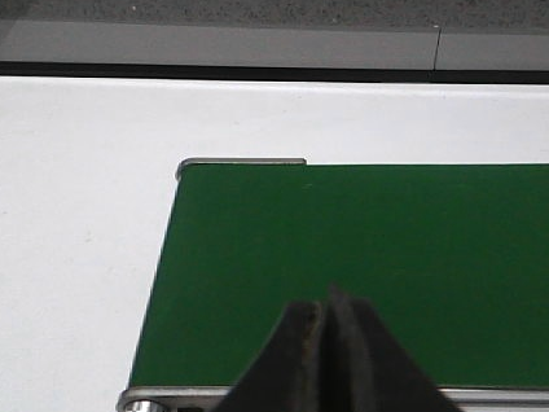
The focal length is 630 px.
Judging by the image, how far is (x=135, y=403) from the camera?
29.3cm

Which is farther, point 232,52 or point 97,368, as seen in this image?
point 232,52

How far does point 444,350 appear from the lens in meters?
0.297

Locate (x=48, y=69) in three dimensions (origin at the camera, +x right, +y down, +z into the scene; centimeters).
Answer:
(-20.7, -12.6, 60.5)

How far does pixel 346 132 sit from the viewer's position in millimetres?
523

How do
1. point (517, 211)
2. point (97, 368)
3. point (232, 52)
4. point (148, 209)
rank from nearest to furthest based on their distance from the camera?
1. point (517, 211)
2. point (97, 368)
3. point (148, 209)
4. point (232, 52)

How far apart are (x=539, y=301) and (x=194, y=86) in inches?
14.59

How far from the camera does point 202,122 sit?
541 millimetres

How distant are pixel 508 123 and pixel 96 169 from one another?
33.6 cm

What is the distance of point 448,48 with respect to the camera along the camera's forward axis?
0.547 meters

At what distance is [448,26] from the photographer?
525 millimetres

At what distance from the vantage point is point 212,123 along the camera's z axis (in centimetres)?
53.9

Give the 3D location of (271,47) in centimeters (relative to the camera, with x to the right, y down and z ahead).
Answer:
(-0.3, -14.1, 56.3)

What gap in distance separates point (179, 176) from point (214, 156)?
113mm

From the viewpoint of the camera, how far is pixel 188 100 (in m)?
0.564

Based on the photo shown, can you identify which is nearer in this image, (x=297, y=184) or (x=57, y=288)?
(x=297, y=184)

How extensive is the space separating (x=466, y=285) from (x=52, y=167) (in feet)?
1.100

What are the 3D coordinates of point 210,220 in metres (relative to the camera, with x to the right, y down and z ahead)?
(-0.036, 0.008, 0.367)

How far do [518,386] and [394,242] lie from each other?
3.90 inches

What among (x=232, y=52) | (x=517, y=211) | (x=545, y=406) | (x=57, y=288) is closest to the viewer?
(x=545, y=406)

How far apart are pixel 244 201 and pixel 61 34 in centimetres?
30.1

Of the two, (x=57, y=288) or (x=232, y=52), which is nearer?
(x=57, y=288)

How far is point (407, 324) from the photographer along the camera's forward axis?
0.309m
